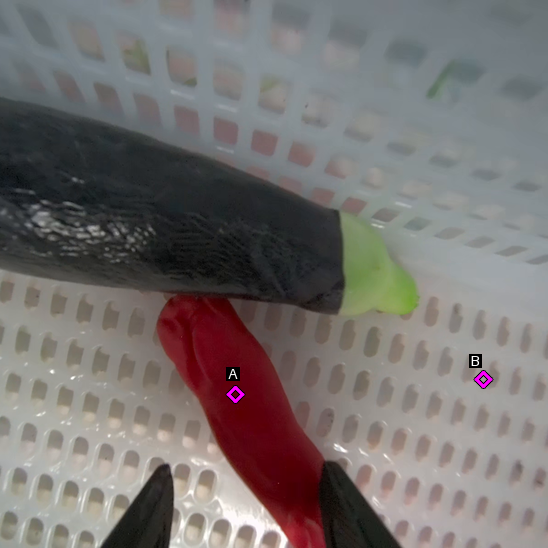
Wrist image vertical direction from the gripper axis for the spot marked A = up
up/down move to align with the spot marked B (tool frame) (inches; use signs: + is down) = -0.3
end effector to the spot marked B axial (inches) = 1.2
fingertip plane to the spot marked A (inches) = 0.5
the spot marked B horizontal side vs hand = right
